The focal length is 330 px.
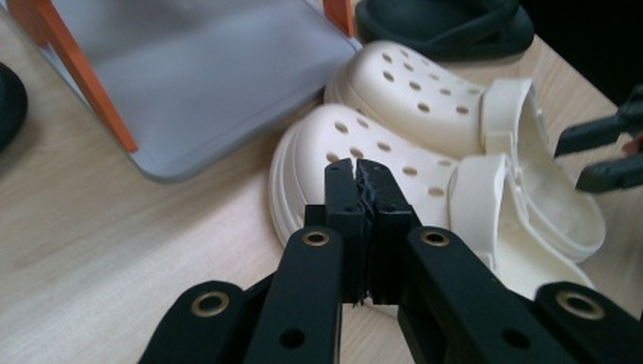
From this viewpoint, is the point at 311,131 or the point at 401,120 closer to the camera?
the point at 311,131

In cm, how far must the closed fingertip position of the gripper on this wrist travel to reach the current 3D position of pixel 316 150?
9.4

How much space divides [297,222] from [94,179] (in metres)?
0.138

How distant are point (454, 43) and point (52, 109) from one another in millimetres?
375

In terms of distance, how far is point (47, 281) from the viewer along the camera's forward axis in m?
0.185

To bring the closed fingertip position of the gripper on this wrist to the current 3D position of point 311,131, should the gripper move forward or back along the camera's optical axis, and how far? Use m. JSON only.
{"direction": "forward", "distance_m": 0.097}

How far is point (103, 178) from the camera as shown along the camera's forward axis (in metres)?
0.218

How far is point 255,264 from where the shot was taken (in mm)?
224

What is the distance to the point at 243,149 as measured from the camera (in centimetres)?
26.0

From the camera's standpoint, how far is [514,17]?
0.418 m

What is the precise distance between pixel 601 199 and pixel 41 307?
0.507 meters

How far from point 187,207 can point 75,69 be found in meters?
0.103

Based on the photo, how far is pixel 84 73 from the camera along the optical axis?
0.185 meters

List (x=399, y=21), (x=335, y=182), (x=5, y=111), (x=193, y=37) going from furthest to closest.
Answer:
(x=399, y=21) > (x=193, y=37) > (x=5, y=111) > (x=335, y=182)

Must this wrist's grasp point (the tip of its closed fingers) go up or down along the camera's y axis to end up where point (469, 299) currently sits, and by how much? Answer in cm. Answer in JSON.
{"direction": "down", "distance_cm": 1.8}

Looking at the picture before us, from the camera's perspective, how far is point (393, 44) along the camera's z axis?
0.272 meters

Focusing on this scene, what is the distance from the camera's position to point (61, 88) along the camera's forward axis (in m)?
0.237

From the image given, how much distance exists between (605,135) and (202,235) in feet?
0.949

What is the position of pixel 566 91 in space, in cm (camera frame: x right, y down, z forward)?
(33.7, -12.5, 45.0)

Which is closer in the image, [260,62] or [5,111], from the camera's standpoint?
[5,111]

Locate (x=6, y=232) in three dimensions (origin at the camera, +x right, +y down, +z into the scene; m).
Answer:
(-0.182, 0.029, 0.189)

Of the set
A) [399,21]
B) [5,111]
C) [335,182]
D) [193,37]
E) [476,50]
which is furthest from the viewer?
[476,50]

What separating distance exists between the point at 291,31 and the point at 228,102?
111 mm

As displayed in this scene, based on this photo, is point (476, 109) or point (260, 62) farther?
point (260, 62)

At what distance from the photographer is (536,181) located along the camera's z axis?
0.912 ft

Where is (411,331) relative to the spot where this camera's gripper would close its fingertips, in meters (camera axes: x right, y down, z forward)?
(0.010, 0.031, -0.038)

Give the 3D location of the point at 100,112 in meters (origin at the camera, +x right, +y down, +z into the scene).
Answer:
(-0.138, -0.043, 0.204)
